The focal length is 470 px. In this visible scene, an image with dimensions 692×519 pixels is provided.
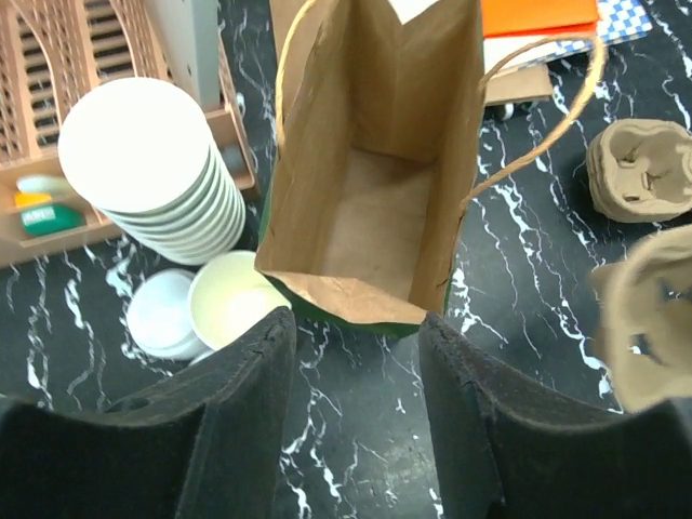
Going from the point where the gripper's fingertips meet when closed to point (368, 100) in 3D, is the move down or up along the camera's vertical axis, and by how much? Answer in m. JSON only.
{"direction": "up", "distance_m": 0.160}

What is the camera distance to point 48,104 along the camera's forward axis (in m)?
0.558

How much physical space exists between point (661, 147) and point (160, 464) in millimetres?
591

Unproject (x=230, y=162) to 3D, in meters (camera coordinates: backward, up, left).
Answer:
(-0.514, 0.105, 0.125)

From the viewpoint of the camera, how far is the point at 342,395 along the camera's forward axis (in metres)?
0.491

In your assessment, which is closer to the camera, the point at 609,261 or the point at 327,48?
the point at 327,48

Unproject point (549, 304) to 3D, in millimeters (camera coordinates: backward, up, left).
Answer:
(-510, -50, -227)

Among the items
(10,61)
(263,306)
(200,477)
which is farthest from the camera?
(10,61)

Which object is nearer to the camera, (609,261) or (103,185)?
(103,185)

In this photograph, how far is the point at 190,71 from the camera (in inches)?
17.33

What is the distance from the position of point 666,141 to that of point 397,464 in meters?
0.447

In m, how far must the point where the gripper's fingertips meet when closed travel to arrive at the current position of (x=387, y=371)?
0.363

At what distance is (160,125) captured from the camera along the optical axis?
0.951 feet

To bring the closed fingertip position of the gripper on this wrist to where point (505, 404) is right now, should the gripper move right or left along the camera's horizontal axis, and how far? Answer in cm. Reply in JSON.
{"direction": "right", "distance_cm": 2.3}

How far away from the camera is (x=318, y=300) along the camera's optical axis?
252mm

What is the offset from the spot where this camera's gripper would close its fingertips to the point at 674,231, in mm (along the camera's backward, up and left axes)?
(-87, 34, -168)

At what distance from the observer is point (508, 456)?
0.060m

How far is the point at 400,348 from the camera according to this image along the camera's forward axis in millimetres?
501

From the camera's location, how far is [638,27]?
1.744 ft

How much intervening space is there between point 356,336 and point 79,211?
320 millimetres

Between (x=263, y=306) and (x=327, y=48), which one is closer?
(x=327, y=48)

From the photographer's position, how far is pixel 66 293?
513mm

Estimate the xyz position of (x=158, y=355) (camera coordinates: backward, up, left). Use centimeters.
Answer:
(-46.2, -9.4, 18.3)

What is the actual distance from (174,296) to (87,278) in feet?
0.400

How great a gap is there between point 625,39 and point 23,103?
71.0 centimetres

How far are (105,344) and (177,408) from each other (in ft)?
1.613

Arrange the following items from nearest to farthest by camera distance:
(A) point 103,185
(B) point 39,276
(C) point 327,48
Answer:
1. (A) point 103,185
2. (C) point 327,48
3. (B) point 39,276
